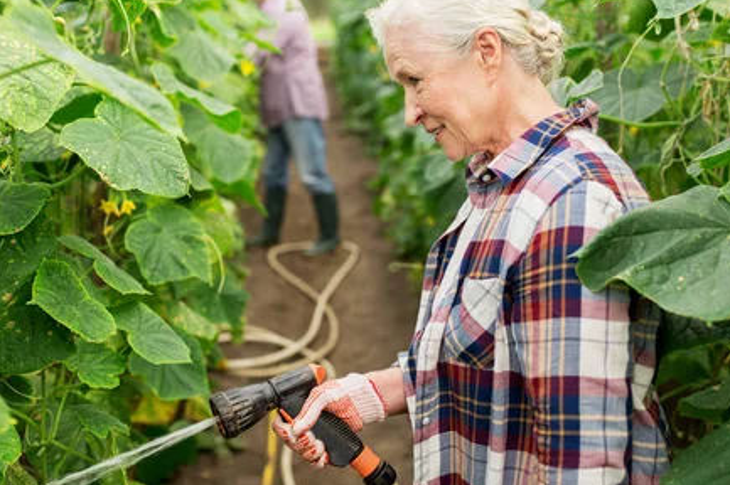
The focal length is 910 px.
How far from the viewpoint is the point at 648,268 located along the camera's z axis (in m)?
1.10

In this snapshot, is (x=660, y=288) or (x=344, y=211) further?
(x=344, y=211)

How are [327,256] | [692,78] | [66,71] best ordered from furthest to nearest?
[327,256] > [692,78] > [66,71]

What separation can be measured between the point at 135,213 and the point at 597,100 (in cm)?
117

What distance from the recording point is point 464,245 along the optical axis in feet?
4.68

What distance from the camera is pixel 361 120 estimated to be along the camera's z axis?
30.6 ft

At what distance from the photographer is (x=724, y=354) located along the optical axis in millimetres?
1951

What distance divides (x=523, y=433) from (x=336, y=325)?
9.73 feet

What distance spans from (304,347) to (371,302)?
782 millimetres

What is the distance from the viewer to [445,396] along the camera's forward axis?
1.47 m

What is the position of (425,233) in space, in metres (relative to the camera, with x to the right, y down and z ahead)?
(0.29, -0.05, 4.39)

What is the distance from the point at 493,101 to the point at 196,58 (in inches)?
52.5

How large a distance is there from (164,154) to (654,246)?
873 mm

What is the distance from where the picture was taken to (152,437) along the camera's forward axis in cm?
281

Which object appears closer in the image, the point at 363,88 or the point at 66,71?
the point at 66,71

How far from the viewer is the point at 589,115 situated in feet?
4.67

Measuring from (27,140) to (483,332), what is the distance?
983 millimetres

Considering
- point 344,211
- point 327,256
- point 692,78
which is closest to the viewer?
point 692,78

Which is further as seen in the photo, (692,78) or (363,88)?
(363,88)

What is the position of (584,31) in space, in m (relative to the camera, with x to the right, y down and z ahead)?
(0.66, -0.64, 2.72)

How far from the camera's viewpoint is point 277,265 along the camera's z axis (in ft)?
16.7

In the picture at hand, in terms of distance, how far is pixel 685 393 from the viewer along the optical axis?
2.23m

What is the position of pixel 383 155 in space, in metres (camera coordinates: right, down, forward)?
(0.13, -0.63, 6.58)
